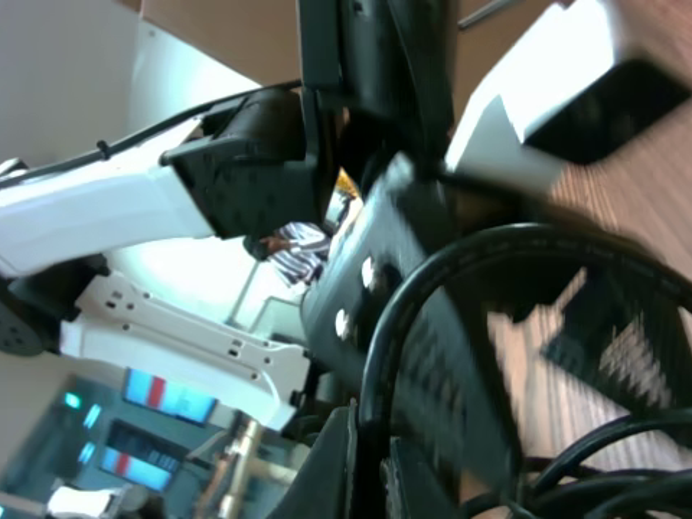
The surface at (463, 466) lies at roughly 0.11 m from the camera.
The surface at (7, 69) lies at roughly 2.64 m from the camera.
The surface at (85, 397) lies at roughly 3.58 m from the camera.
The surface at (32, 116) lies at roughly 2.81 m from the camera.
